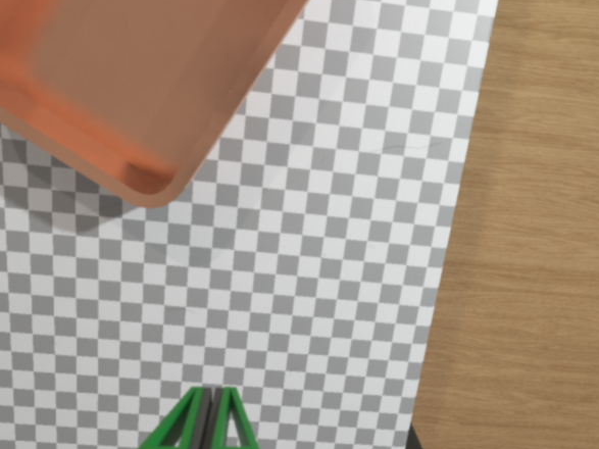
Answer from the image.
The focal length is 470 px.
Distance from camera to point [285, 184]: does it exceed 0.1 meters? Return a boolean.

true

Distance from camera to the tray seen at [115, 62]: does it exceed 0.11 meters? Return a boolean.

true

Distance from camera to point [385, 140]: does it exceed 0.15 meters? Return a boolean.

true

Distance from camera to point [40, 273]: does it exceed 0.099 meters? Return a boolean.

true

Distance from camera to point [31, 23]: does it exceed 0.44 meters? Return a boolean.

false

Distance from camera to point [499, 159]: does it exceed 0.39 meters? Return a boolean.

true

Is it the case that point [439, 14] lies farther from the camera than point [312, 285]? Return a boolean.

false

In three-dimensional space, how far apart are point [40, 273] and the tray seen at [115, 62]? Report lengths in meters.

0.118 meters

